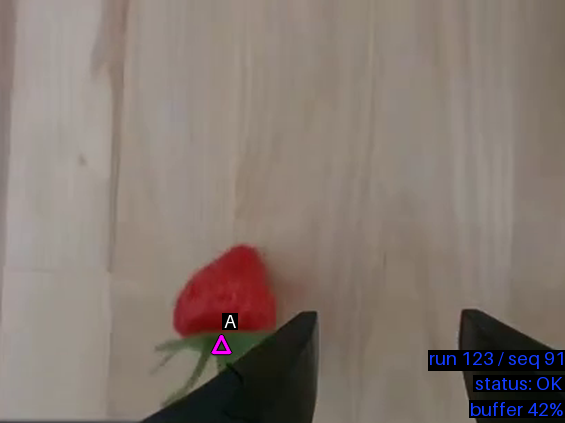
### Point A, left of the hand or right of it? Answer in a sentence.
The lateral correction needed for point A is to the left.

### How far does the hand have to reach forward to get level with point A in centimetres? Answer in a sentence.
The forward offset of point A from the gripper's fingertips along the gripper's axis is 1.9 cm.

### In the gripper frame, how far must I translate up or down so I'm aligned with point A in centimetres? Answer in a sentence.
In the gripper frame, the vertical correction needed to align with point A is 1.6 cm down.

